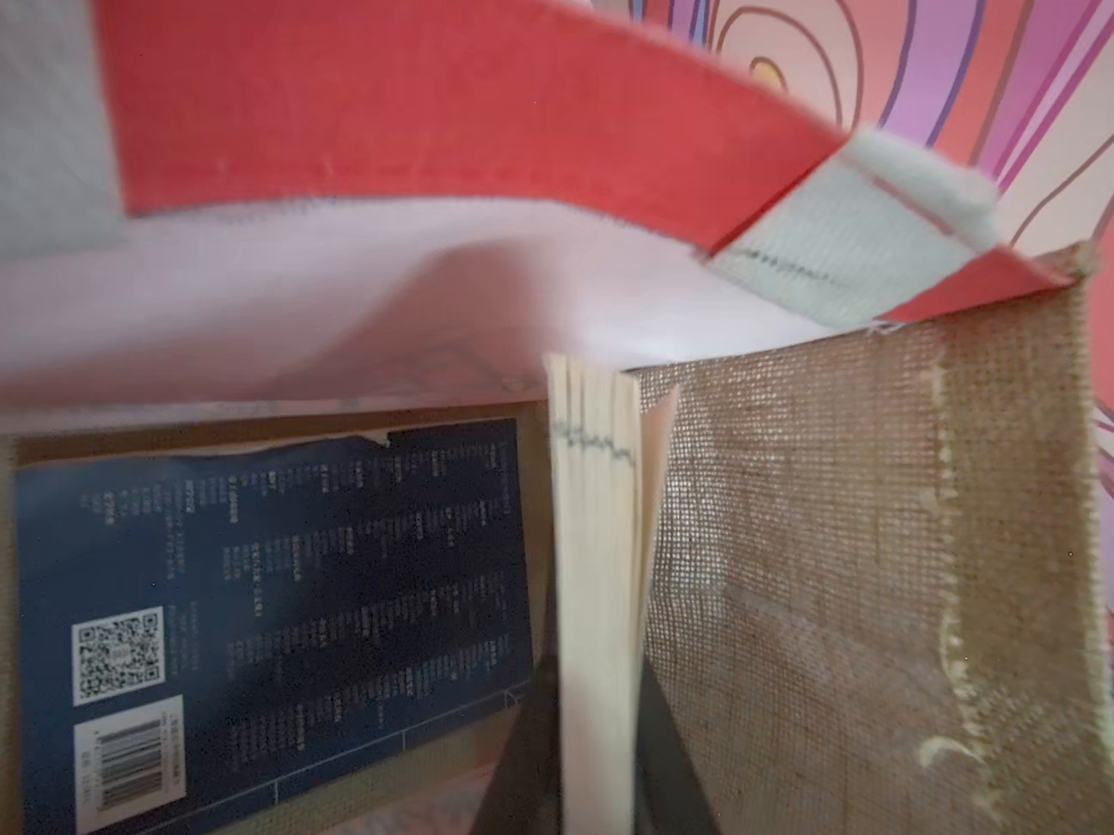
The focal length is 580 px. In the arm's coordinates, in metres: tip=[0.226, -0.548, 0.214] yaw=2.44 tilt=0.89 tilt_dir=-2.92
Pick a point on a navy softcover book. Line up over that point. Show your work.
Navy softcover book: at (272, 606)
Where the gripper would land: (321, 569)
Gap right in the image: about -0.017 m
Gap up in the image: about -0.013 m
Image right, in the arm's axes = (cos(yaw), sin(yaw)) = (cos(2.44), sin(2.44)) = (-0.764, 0.645)
Image up, in the arm's axes = (-sin(yaw), cos(yaw)) = (-0.645, -0.764)
Move = gap right * image right + gap up * image up = -0.017 * (-0.764, 0.645) + (-0.013) * (-0.645, -0.764) = (0.021, -0.001) m
New position = tip + move = (0.226, -0.548) + (0.021, -0.001) = (0.247, -0.549) m
Length of the move = sqrt(0.021^2 + (-0.001)^2) = 0.021 m
Lined up to begin with (within 0.02 m)? 0.021 >= 0.02, so no
